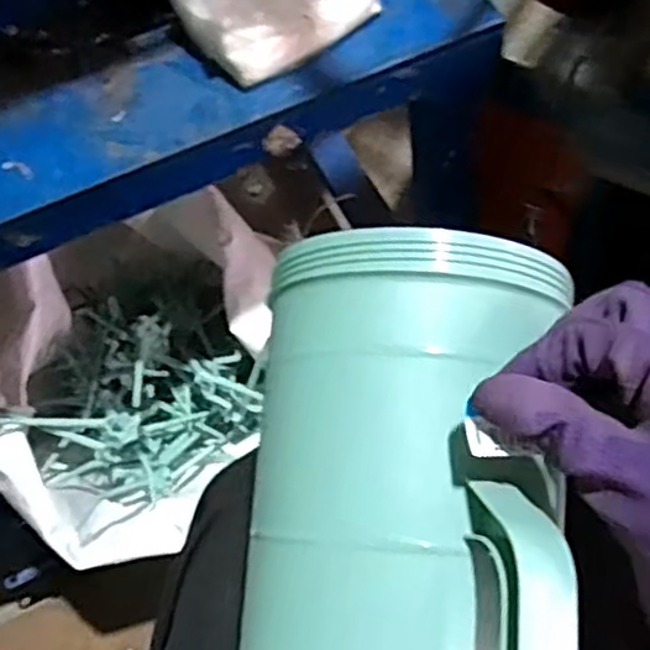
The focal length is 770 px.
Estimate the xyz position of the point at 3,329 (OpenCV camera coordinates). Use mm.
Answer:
(-294, 5, 742)

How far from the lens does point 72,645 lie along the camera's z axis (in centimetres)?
90.2

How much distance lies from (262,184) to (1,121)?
31.69 inches

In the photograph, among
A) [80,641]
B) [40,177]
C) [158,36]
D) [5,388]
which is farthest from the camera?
[80,641]

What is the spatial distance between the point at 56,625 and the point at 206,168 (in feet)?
2.065

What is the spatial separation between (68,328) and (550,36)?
0.544m

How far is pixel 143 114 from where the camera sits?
1.778 ft

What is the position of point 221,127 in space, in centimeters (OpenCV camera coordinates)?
(-6.8, -13.1, 52.8)

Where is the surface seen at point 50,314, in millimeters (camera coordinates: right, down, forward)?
(-255, -9, 752)

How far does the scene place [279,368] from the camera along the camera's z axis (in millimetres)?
372

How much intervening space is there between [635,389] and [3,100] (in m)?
0.483

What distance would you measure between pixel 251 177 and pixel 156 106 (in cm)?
79.4

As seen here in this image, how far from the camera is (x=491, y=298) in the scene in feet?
1.161

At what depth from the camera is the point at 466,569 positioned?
304 millimetres

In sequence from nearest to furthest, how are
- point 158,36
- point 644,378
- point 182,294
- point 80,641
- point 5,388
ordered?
point 644,378 < point 158,36 < point 5,388 < point 182,294 < point 80,641

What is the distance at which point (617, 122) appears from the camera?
0.610 metres

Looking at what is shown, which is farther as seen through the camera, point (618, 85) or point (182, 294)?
point (182, 294)

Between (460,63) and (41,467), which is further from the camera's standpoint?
(41,467)

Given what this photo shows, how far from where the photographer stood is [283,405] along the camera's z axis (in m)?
0.367

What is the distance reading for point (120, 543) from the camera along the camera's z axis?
0.737m

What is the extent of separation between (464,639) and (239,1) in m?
0.420

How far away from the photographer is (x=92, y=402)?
774mm

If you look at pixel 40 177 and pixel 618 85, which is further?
pixel 618 85
